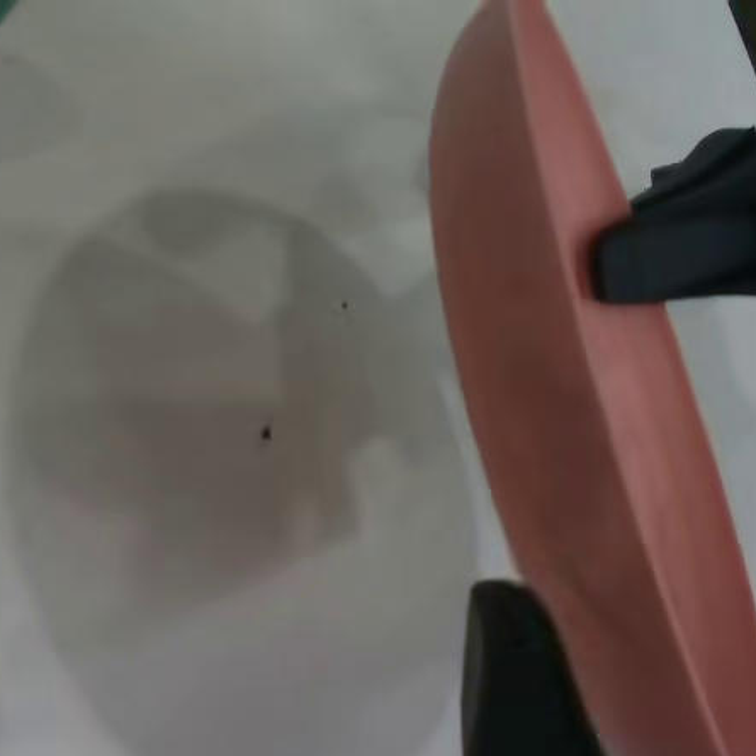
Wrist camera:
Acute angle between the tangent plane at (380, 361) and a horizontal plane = 0 degrees
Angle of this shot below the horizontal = 42 degrees
